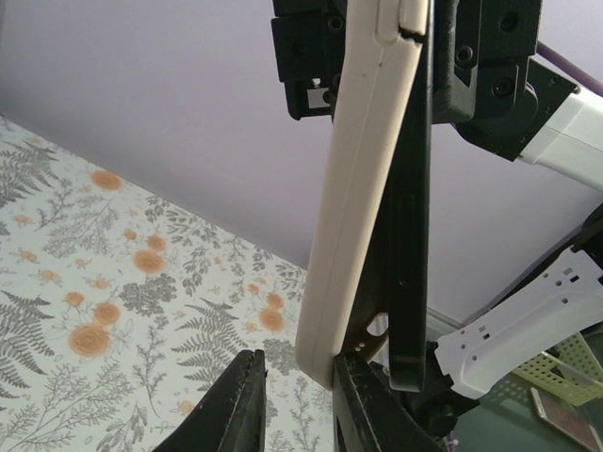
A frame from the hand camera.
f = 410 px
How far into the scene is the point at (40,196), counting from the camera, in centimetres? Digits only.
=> 54.7
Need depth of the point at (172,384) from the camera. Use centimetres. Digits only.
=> 45.4
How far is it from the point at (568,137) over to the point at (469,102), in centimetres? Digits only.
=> 17.9
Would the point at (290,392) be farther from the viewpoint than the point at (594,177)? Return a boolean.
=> true
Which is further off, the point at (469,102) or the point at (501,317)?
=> point at (501,317)
